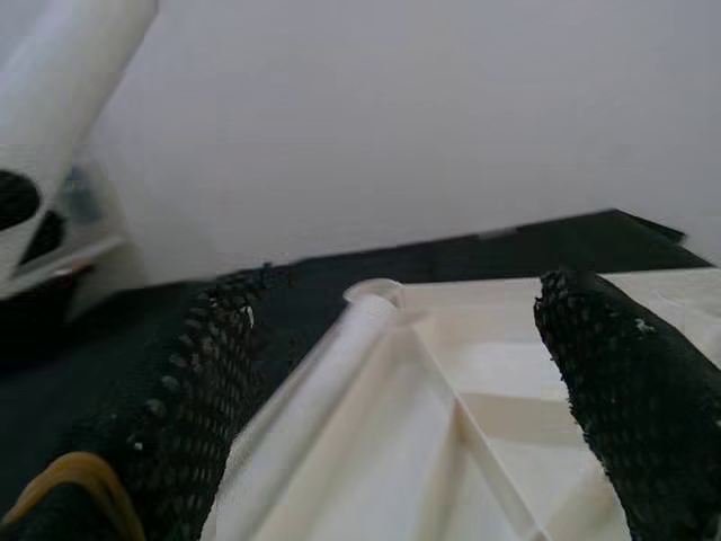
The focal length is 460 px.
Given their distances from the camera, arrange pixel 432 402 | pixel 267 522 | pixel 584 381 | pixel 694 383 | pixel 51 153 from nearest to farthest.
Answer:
1. pixel 694 383
2. pixel 584 381
3. pixel 51 153
4. pixel 267 522
5. pixel 432 402

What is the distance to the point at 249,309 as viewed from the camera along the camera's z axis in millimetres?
89

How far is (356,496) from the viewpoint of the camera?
0.757 ft

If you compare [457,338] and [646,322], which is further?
[457,338]

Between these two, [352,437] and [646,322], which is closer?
[646,322]

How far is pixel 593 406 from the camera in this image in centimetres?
7.8

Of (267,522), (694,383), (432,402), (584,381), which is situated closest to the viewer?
(694,383)

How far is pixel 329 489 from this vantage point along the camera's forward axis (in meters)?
0.234

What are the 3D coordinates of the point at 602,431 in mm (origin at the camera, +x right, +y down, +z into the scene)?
(41, 27, 76)

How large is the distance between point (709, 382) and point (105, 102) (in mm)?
215

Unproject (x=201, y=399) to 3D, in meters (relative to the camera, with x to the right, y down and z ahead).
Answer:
(-0.024, 0.019, 0.068)

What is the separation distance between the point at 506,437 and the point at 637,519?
190 mm

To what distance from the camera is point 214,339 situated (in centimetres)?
7.5

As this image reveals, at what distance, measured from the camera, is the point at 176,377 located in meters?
0.064

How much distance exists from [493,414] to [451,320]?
0.410 feet

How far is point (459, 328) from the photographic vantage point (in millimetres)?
371

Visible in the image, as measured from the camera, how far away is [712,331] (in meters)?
0.282

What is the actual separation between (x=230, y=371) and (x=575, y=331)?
0.063 m

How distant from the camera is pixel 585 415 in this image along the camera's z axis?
0.266 ft

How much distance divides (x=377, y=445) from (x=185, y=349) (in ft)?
0.706

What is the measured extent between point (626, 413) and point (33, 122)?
0.650 feet

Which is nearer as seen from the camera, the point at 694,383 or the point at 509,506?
the point at 694,383

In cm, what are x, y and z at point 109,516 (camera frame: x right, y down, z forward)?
(-2.9, 2.9, 5.2)
